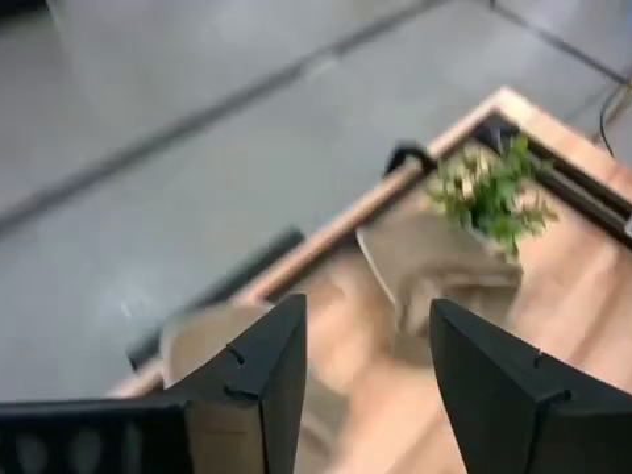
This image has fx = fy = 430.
- At what distance from the camera does the surface at (574, 42) appear (feet)?
- roughly 8.2 feet
- Estimate the true distance between the surface at (487, 62) and the surface at (3, 346). In feet, please.
- roughly 8.2 feet
- Distance of the surface at (393, 163) from the lens (feet)?
- roughly 2.3 feet
- How far away does the surface at (250, 25) sit from the point where this was shot (feet)?
- roughly 7.5 feet
- The surface at (240, 83) — depth (feet)?
- roughly 6.6 feet
- The surface at (487, 62) is less than 15 feet from camera, true? Reply YES or NO.
- YES
- In this picture, how far from the camera is the surface at (152, 102) (feet)?
- roughly 6.3 feet
- What's the depth to the surface at (3, 346) (feet)?
- roughly 4.2 feet
